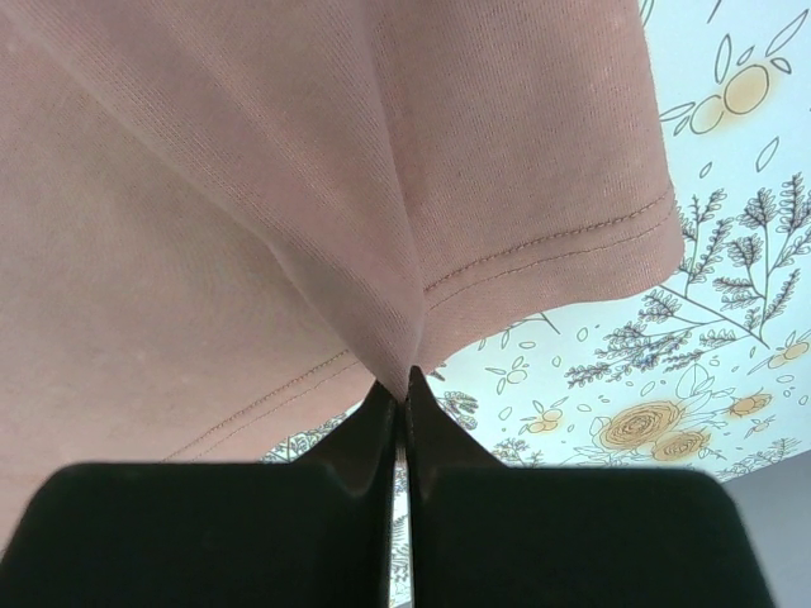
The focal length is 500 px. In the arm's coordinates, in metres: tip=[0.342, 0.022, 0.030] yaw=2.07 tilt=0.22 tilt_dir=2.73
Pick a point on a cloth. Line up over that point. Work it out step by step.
Cloth: pixel (276, 203)
Going straight down, the gripper lands at: (392, 331)
Gap right in the image ≈ -0.027 m
Gap up in the image ≈ 0.059 m
Image right, in the arm's axes = (cos(yaw), sin(yaw)) = (cos(2.07), sin(2.07)) = (-0.479, 0.878)
Image up, in the arm's axes = (-sin(yaw), cos(yaw)) = (-0.878, -0.479)
Move = gap right · image right + gap up · image up = -0.027 · (-0.479, 0.878) + 0.059 · (-0.878, -0.479) = (-0.039, -0.052) m
Target = tip + move = (0.342, 0.022) + (-0.039, -0.052) = (0.303, -0.030) m
Length of the move = √((-0.039)² + (-0.052)²) = 0.065 m
Lined up already (within 0.02 m)? 0.065 ≥ 0.02, so no
